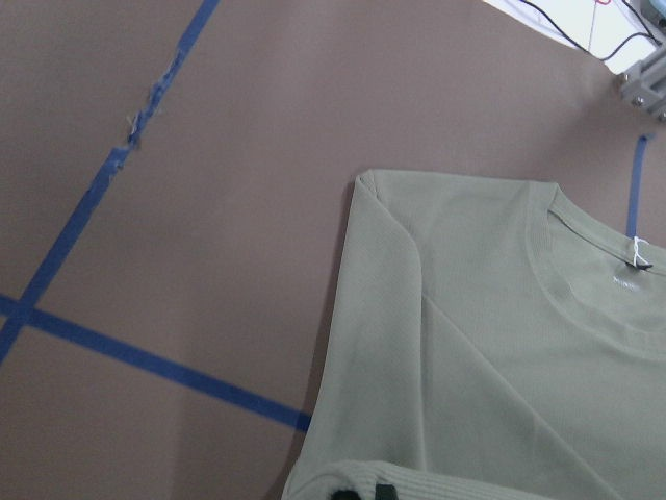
> For this image, determine the depth of point (347,318). (Unit: cm)
around 32.4 cm
> Say which is more distant from the camera: point (123,18) or point (533,196).
point (533,196)
> what is distance of point (349,329) to the camera
(Unit: cm)
around 32.2 cm
> From the camera's point of view, which is nearer: point (318,268) or point (441,113)?
point (318,268)
> Now find how far point (533,196) is from point (347,318). (Unit: cm)
around 19.6 cm
> What's the camera's distance to point (420,271)? (Unit: cm)
around 35.2 cm
